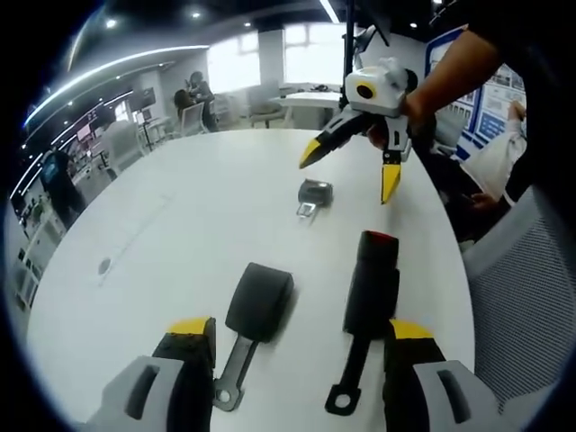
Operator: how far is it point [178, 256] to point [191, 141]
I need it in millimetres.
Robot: 659 mm
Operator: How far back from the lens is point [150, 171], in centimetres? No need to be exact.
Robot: 49 cm
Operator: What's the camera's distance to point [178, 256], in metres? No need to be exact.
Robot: 0.24 m
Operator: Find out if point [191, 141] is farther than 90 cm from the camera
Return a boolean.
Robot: false
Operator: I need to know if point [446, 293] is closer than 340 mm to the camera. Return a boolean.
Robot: true
